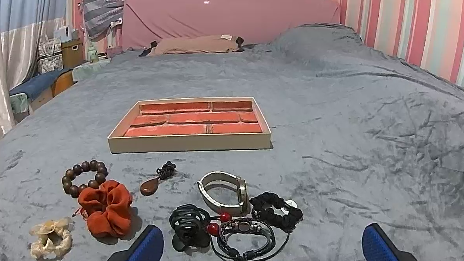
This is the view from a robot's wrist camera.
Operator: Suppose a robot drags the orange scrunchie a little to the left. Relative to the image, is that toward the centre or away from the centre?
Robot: away from the centre
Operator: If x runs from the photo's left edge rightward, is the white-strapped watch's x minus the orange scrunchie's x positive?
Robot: yes
